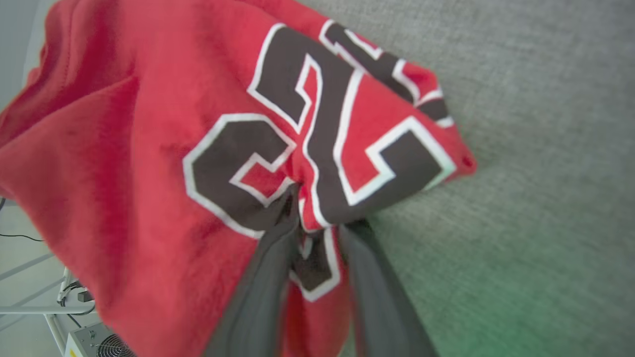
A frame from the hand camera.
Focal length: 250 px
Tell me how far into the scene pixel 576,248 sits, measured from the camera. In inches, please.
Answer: Its depth is about 2.4 inches.
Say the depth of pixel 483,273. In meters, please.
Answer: Somewhere near 0.072 meters.
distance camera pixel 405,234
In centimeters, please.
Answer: 8.2 centimeters or so.
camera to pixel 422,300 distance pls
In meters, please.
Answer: I'd estimate 0.080 meters.
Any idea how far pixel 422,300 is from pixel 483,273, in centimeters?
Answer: roughly 2.1 centimeters
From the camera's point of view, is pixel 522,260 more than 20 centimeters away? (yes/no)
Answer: no
